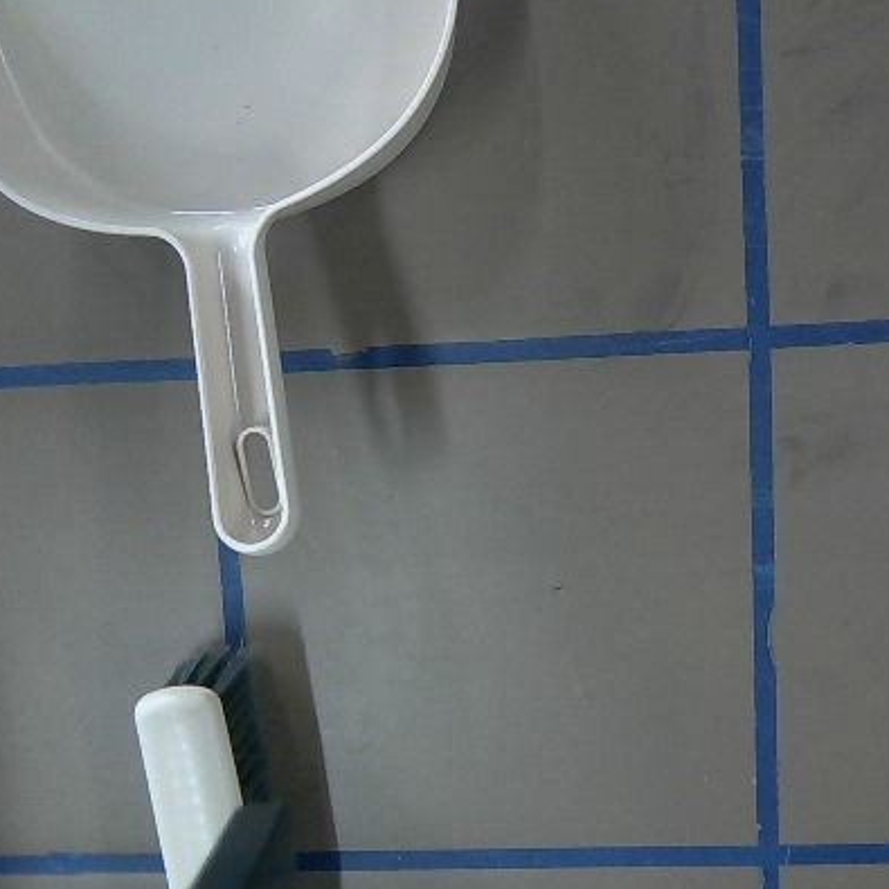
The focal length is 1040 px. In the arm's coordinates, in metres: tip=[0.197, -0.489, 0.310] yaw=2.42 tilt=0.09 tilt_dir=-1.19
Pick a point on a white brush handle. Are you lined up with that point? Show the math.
White brush handle: pixel (181, 728)
Going straight down, the gripper lands at: (612, 536)
Offset right in the picture ~ -0.182 m
Offset up in the picture ~ -0.072 m
Picture right, in the arm's axes = (cos(yaw), sin(yaw)) = (cos(2.42), sin(2.42)) = (-0.751, 0.661)
Picture up, in the arm's axes = (-sin(yaw), cos(yaw)) = (-0.661, -0.751)
Move = offset right * picture right + offset up * picture up = -0.182 * (-0.751, 0.661) + (-0.072) * (-0.661, -0.751) = (0.184, -0.066) m
Target = tip + move = (0.197, -0.489) + (0.184, -0.066) = (0.381, -0.555) m
Distance to move = sqrt(0.184**2 + (-0.066)**2) = 0.195 m
Lined up (within 0.02 m)? 0.195 >= 0.02, so no
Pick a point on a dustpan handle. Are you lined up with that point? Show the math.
Dustpan handle: pixel (232, 309)
Going straight down, the gripper lands at: (612, 536)
Offset right in the picture ~ -0.142 m
Offset up in the picture ~ 0.100 m
Picture right, in the arm's axes = (cos(yaw), sin(yaw)) = (cos(2.42), sin(2.42)) = (-0.751, 0.661)
Picture up, in the arm's axes = (-sin(yaw), cos(yaw)) = (-0.661, -0.751)
Move = offset right * picture right + offset up * picture up = -0.142 * (-0.751, 0.661) + 0.100 * (-0.661, -0.751) = (0.041, -0.169) m
Target = tip + move = (0.197, -0.489) + (0.041, -0.169) = (0.238, -0.658) m
Distance to move = sqrt(0.041**2 + (-0.169)**2) = 0.174 m
Lined up (within 0.02 m)? 0.174 >= 0.02, so no
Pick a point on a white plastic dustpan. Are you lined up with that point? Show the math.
White plastic dustpan: pixel (181, 75)
Going straight down, the gripper lands at: (612, 536)
Offset right in the picture ~ -0.186 m
Offset up in the picture ~ 0.209 m
Picture right, in the arm's axes = (cos(yaw), sin(yaw)) = (cos(2.42), sin(2.42)) = (-0.751, 0.661)
Picture up, in the arm's axes = (-sin(yaw), cos(yaw)) = (-0.661, -0.751)
Move = offset right * picture right + offset up * picture up = -0.186 * (-0.751, 0.661) + 0.209 * (-0.661, -0.751) = (0.002, -0.280) m
Target = tip + move = (0.197, -0.489) + (0.002, -0.280) = (0.199, -0.769) m
Distance to move = sqrt(0.002**2 + (-0.280)**2) = 0.280 m
Lined up (within 0.02 m)? 0.280 >= 0.02, so no
